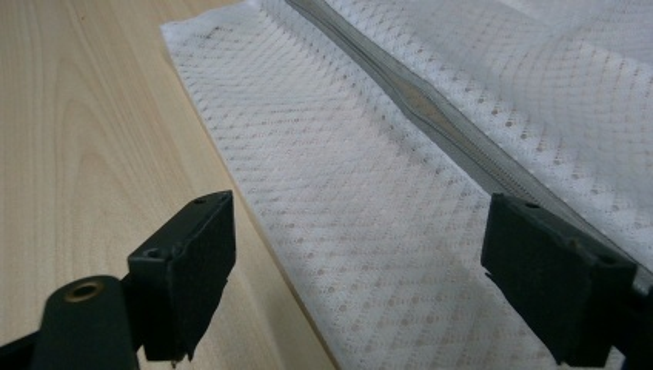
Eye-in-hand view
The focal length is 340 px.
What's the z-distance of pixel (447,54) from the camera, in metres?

About 0.143 metres

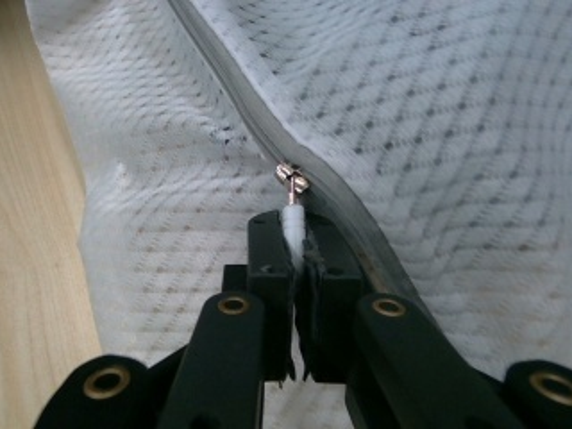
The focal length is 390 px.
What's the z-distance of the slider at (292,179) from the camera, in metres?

About 0.100 metres

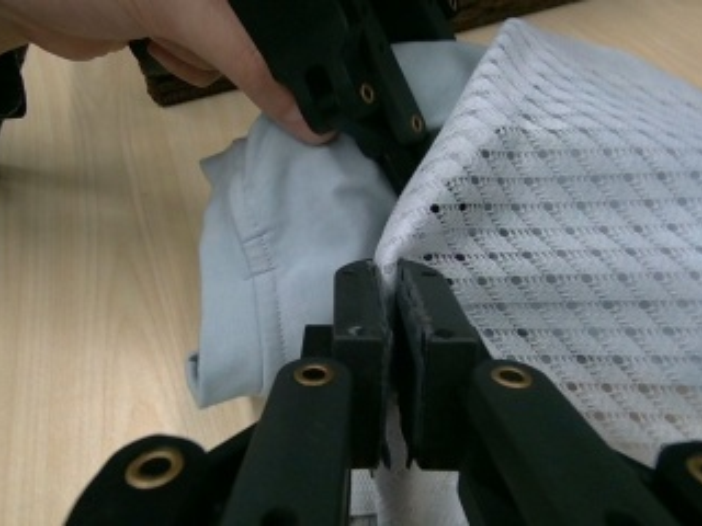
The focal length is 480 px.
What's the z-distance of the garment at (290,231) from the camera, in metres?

About 0.152 metres

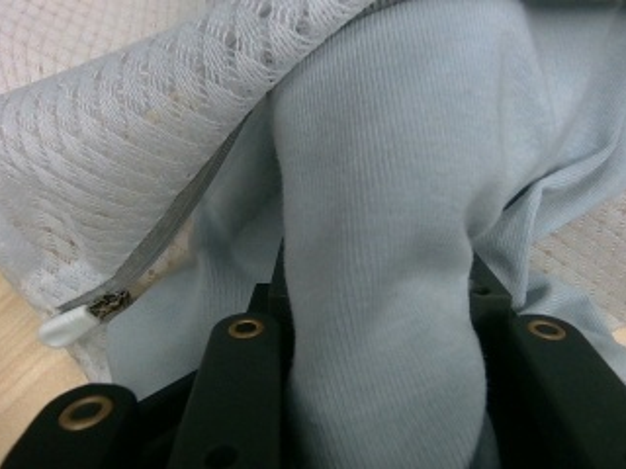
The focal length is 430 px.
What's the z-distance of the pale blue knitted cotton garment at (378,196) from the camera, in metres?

About 0.068 metres

